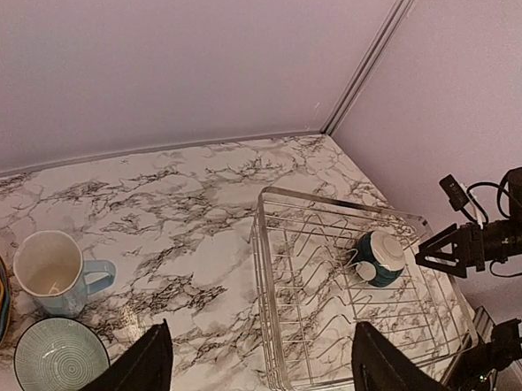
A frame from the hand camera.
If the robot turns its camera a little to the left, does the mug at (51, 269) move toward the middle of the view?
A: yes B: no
A: yes
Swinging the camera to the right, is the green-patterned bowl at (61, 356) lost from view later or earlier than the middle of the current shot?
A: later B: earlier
B: earlier
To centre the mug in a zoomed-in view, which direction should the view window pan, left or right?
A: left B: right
A: left
